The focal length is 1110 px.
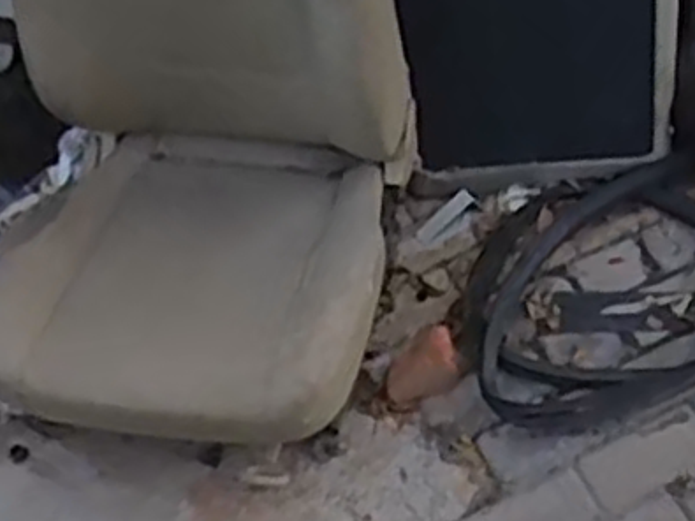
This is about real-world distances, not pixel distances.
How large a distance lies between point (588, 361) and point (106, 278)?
70.0cm

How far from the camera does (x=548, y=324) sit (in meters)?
1.722

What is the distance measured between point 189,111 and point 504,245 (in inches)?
21.39

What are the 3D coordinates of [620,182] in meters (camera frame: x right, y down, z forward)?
(0.456, -0.132, 1.819)

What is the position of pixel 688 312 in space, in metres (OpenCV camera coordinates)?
(0.534, 0.083, 1.687)

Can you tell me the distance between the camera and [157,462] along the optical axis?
1.693 m

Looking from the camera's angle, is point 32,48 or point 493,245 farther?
point 493,245

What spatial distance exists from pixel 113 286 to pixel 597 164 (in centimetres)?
79.4

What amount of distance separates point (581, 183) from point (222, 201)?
1.934 feet

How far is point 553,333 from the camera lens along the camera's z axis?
1.711 meters

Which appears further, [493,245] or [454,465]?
[493,245]

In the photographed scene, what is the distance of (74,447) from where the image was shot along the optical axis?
1.748 metres

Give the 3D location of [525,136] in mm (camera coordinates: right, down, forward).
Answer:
(294, -206, 1822)

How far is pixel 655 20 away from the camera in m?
1.685

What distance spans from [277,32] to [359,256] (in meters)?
0.317

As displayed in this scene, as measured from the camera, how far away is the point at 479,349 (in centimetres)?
168.7

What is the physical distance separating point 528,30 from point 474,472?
68.2 cm

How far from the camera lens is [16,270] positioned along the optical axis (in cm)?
163.4

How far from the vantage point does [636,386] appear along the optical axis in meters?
1.613

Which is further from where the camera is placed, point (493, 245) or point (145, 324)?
point (493, 245)

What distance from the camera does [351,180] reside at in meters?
1.660
